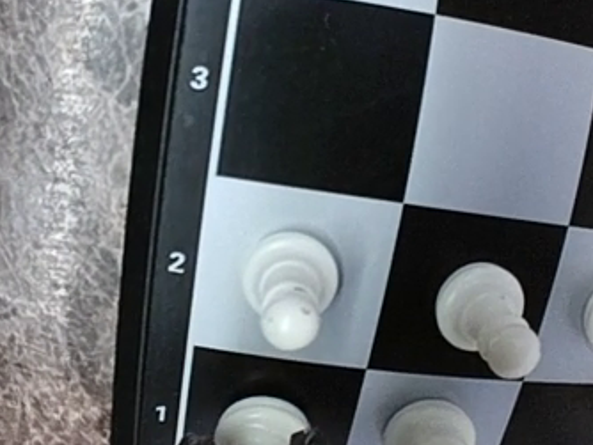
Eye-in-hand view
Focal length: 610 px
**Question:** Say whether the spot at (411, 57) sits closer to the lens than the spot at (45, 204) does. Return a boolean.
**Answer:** True

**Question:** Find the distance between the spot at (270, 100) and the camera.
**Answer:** 9.6 cm.

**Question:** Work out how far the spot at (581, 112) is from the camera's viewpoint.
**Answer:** 9.7 cm.

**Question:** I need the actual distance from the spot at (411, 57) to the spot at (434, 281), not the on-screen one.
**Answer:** 3.8 cm.

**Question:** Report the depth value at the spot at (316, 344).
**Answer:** 10.8 cm.

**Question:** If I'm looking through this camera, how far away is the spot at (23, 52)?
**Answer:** 10.7 cm.

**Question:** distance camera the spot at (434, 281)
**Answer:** 10.5 cm.

